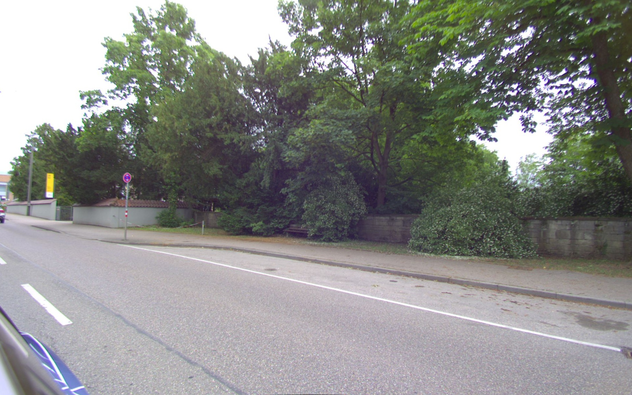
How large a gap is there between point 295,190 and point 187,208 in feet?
50.5

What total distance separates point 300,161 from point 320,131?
7.62 feet

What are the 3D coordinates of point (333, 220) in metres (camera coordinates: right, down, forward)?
(1.00, 1.04, 14.39)

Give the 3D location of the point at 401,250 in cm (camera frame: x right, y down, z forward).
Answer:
(340, 197, 1232)

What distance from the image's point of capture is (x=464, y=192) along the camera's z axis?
36.2 ft

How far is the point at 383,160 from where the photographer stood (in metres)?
16.7

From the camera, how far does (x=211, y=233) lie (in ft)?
66.4

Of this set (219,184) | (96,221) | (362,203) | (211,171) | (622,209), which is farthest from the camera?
(96,221)

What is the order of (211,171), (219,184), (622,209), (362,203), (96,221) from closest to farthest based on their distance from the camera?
(622,209) → (362,203) → (211,171) → (219,184) → (96,221)

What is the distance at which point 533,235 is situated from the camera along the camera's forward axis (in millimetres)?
11747

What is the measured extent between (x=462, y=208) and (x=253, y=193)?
11.6 meters

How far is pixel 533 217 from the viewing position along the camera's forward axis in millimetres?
11814

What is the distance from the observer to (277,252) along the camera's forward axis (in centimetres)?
1150

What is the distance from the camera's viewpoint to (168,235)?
18.0 meters

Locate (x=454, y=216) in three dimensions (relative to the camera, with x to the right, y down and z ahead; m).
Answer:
(4.85, 0.65, 11.08)

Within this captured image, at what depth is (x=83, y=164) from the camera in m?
23.9

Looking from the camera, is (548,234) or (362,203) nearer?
(548,234)

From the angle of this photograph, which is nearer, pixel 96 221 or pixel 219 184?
pixel 219 184

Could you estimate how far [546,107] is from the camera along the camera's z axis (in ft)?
36.6

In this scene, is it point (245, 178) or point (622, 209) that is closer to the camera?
point (622, 209)

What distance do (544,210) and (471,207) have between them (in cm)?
428

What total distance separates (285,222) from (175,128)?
6.95 m

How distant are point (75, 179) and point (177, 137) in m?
15.9
